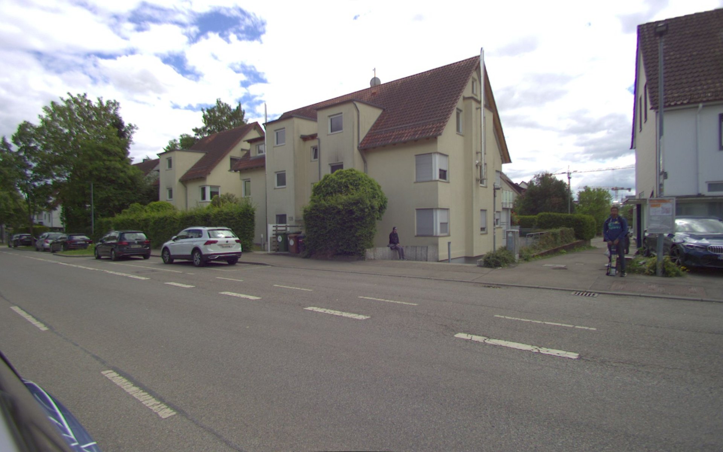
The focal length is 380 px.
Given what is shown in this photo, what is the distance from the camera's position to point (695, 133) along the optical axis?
15453mm

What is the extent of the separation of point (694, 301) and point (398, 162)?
14.6m

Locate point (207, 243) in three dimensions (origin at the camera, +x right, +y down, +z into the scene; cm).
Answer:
(-591, 73, 1495)

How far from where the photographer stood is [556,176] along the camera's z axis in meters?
48.3

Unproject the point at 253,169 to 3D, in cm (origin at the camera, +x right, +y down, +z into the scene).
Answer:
(-783, -409, 2867)

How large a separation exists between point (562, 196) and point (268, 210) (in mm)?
40128

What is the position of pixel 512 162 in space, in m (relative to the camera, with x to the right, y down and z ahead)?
(11.30, -4.37, 27.14)

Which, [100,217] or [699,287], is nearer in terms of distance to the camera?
[699,287]

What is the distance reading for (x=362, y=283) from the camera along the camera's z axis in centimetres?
1038

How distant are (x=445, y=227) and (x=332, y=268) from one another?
817cm

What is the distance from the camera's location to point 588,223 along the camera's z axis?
28638mm

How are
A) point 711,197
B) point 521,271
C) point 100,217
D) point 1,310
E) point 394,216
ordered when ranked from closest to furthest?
point 1,310 → point 521,271 → point 711,197 → point 394,216 → point 100,217

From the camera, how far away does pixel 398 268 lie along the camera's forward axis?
13.2 m

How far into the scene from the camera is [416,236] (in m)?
19.8

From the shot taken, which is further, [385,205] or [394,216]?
[394,216]

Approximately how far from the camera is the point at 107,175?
37232mm

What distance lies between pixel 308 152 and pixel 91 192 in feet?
85.2

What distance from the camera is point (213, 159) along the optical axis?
34207 millimetres

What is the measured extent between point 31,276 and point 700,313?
18.4 m

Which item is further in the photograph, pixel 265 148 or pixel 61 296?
pixel 265 148

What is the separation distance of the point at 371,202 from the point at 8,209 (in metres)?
59.6

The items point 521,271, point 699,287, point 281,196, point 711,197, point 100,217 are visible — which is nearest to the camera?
point 699,287

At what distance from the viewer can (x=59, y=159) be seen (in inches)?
1420
